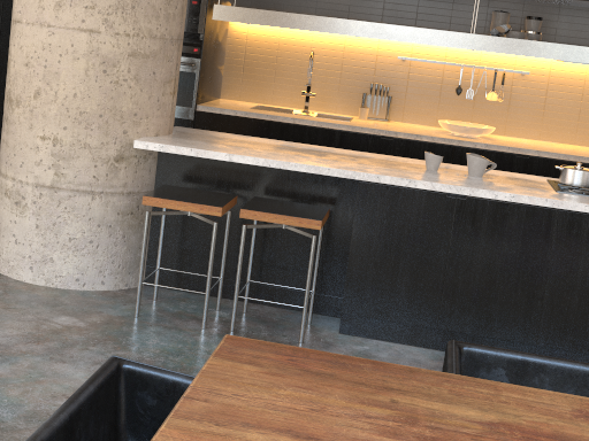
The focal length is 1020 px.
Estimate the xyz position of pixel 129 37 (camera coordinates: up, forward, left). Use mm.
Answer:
(1076, 5884, 968)

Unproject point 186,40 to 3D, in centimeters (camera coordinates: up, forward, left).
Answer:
(153, 854, 91)

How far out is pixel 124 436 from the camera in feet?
9.56

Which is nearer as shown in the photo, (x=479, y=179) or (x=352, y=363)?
(x=352, y=363)

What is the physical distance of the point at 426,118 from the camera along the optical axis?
9400 mm

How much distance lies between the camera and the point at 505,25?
8.91 meters

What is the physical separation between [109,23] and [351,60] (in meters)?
3.93

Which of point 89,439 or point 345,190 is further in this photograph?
point 345,190

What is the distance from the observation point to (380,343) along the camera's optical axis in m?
5.88

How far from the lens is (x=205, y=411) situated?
255 centimetres

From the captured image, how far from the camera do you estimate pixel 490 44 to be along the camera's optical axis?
18.9 ft

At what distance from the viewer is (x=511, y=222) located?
5.71 metres

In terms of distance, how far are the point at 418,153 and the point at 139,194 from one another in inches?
119

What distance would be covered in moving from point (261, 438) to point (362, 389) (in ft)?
1.64

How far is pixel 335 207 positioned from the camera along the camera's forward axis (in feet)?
20.2

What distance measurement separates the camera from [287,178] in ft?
20.3

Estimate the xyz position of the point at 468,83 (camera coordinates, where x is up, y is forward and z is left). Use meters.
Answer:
(1.25, 9.29, -1.57)

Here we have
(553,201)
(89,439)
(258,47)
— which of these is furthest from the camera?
(258,47)

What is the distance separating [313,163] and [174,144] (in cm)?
83

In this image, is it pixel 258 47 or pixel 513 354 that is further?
pixel 258 47

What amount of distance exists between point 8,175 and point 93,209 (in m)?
0.60

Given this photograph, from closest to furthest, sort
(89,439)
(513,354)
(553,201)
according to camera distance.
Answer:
(89,439) → (513,354) → (553,201)

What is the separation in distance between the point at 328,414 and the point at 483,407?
0.48 metres
